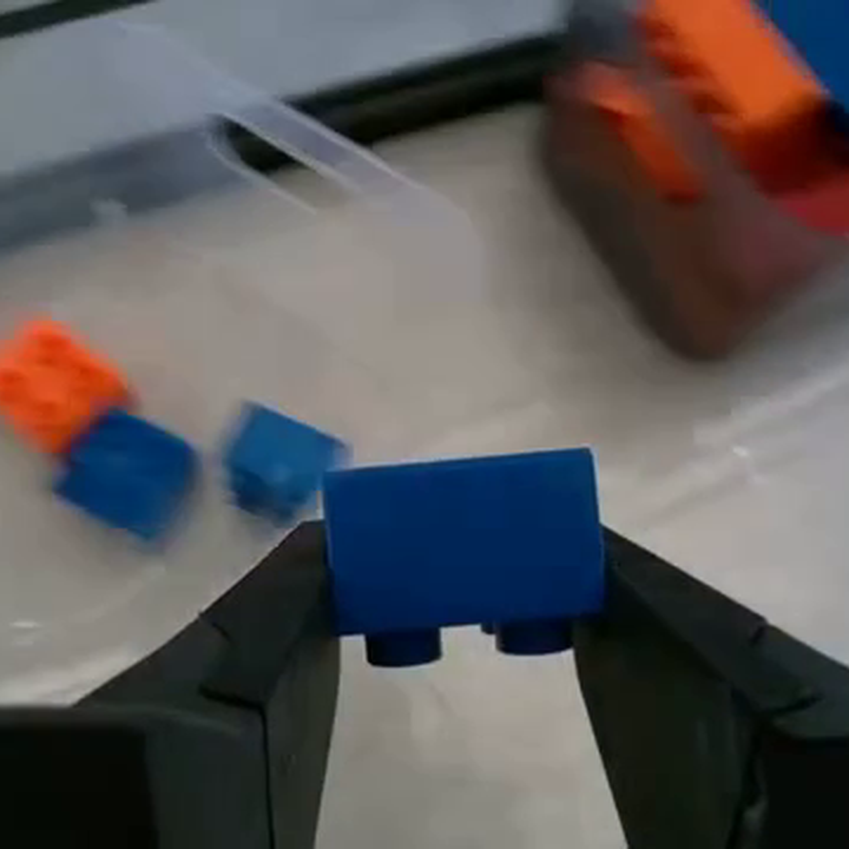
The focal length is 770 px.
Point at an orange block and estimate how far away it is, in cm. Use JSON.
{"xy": [48, 380], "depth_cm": 22.2}
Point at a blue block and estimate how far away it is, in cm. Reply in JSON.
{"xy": [461, 548], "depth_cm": 8.5}
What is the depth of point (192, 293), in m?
0.267
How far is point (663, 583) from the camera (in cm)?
8.2
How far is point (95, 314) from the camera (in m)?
0.262
